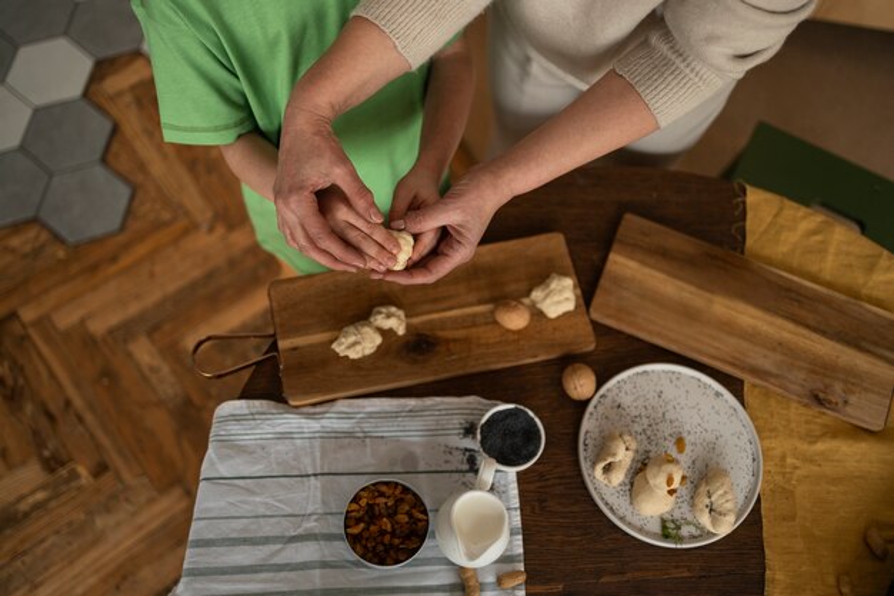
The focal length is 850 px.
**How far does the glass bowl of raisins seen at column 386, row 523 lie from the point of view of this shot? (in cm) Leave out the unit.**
93.5

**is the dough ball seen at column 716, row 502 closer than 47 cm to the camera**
nope

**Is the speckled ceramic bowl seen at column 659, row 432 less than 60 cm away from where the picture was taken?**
nope

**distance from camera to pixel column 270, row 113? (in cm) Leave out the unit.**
100.0

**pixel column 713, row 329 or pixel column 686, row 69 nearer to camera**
pixel column 686, row 69

